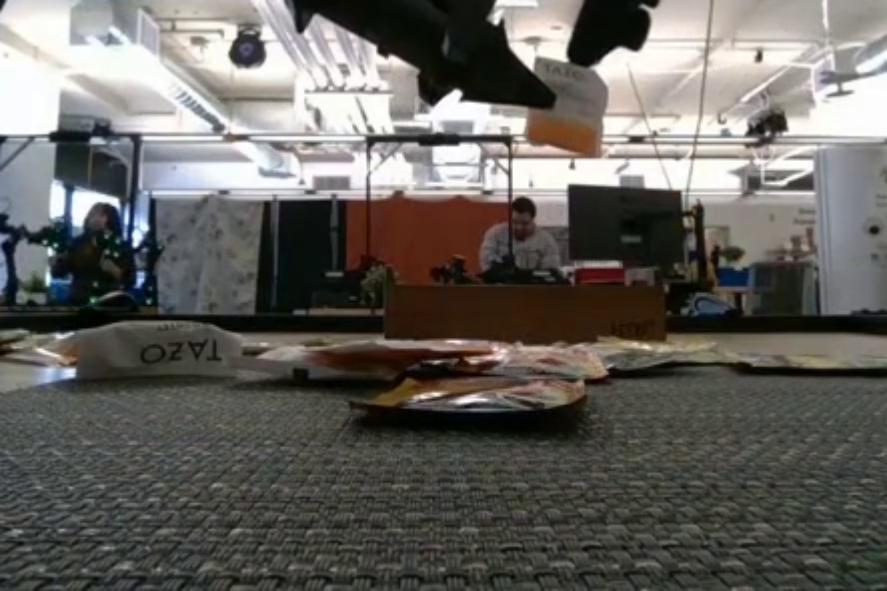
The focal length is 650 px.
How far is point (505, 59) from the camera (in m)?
0.516
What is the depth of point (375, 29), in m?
0.505
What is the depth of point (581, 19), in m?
0.530
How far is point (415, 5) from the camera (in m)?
0.497
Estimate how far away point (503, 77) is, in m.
0.516
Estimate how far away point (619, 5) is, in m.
0.520
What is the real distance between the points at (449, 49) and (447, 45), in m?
0.004
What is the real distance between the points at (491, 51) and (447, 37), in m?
0.088
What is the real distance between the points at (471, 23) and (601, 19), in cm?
14.4
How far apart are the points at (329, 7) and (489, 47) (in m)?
0.128
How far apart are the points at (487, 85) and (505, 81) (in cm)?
1.7
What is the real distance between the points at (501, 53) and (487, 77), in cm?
2.3
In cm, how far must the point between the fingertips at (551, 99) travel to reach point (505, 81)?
4.4
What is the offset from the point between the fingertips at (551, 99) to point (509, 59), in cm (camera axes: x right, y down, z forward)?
-3.6, -2.8, -1.9
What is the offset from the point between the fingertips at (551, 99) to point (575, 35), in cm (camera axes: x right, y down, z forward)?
1.9, -5.2, -0.1
